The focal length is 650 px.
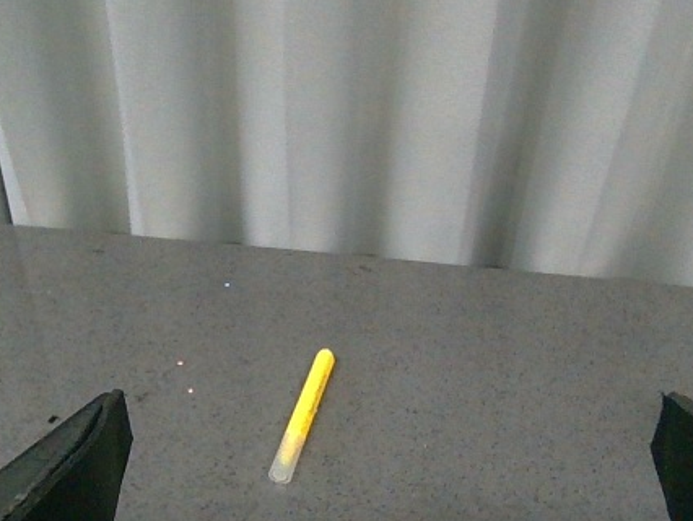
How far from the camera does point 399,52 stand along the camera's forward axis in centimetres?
60.3

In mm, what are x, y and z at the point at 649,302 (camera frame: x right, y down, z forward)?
(304, 42, 656)

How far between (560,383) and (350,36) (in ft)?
1.151

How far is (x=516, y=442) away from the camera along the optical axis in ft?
1.547

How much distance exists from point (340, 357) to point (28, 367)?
0.831ft

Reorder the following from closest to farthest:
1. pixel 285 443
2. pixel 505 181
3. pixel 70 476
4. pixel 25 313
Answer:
pixel 70 476, pixel 285 443, pixel 25 313, pixel 505 181

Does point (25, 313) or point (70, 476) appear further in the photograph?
point (25, 313)

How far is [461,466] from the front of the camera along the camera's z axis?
0.448 meters

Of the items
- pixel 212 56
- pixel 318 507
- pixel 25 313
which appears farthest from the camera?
pixel 212 56

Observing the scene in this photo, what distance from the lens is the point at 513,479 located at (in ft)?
1.445

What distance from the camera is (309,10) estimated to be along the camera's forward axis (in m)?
0.570

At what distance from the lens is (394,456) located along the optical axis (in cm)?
45.1

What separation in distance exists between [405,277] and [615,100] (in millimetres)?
254

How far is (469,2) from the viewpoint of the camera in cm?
55.6

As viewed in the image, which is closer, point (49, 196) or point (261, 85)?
point (261, 85)

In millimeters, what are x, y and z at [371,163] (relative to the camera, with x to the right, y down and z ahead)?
(25, -98, 666)

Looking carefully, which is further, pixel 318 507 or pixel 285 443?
pixel 285 443

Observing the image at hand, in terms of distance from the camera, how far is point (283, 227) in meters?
0.691

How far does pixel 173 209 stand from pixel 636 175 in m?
0.472

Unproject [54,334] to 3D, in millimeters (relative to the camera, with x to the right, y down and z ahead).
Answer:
(-252, 64, 548)

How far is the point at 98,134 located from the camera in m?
0.679

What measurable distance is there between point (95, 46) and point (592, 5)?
0.457 meters

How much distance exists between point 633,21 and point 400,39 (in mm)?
196
